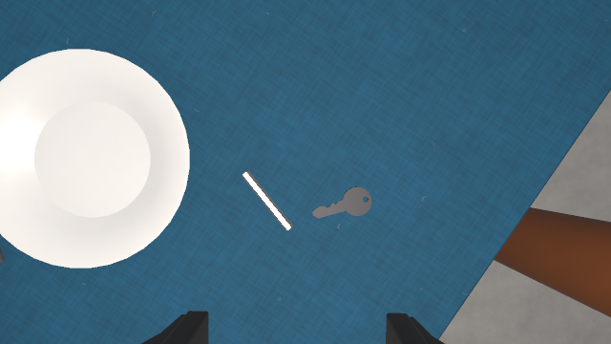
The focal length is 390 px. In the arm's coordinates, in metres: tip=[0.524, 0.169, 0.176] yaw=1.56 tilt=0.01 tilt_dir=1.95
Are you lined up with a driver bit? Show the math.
Driver bit: pixel (266, 201)
Where the gripper would land: (300, 250)
Offset right in the image ≈ -0.024 m
Offset up in the image ≈ 0.037 m
Image right, in the arm's axes = (cos(yaw), sin(yaw)) = (cos(1.56), sin(1.56)) = (0.011, 1.000)
Image up, in the arm's axes = (-sin(yaw), cos(yaw)) = (-1.000, 0.011)
Move = offset right × image right + offset up × image up = -0.024 × (0.011, 1.000) + 0.037 × (-1.000, 0.011) = (-0.037, -0.024) m
Goal = tip + move = (0.524, 0.169) + (-0.037, -0.024) = (0.487, 0.145) m
Distance to move = √((-0.037)² + (-0.024)²) = 0.044 m
Lined up (within 0.02 m)? 0.044 ≥ 0.02, so no
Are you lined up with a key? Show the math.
Key: pixel (347, 204)
Where the gripper would land: (300, 250)
Offset right in the image ≈ 0.035 m
Offset up in the image ≈ 0.035 m
Image right, in the arm's axes = (cos(yaw), sin(yaw)) = (cos(1.56), sin(1.56)) = (0.011, 1.000)
Image up, in the arm's axes = (-sin(yaw), cos(yaw)) = (-1.000, 0.011)
Move = offset right × image right + offset up × image up = 0.035 × (0.011, 1.000) + 0.035 × (-1.000, 0.011) = (-0.035, 0.035) m
Goal = tip + move = (0.524, 0.169) + (-0.035, 0.035) = (0.489, 0.204) m
Distance to move = √((-0.035)² + 0.035²) = 0.049 m
Lined up (within 0.02 m)? 0.049 ≥ 0.02, so no
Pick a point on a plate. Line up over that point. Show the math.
Plate: pixel (88, 159)
Where the gripper would land: (300, 250)
Offset right in the image ≈ -0.154 m
Offset up in the image ≈ 0.066 m
Image right, in the arm's axes = (cos(yaw), sin(yaw)) = (cos(1.56), sin(1.56)) = (0.011, 1.000)
Image up, in the arm's axes = (-sin(yaw), cos(yaw)) = (-1.000, 0.011)
Move = offset right × image right + offset up × image up = -0.154 × (0.011, 1.000) + 0.066 × (-1.000, 0.011) = (-0.068, -0.153) m
Goal = tip + move = (0.524, 0.169) + (-0.068, -0.153) = (0.456, 0.016) m
Distance to move = √((-0.068)² + (-0.153)²) = 0.167 m
Lined up before moving (within 0.02 m)? 0.167 ≥ 0.02, so no
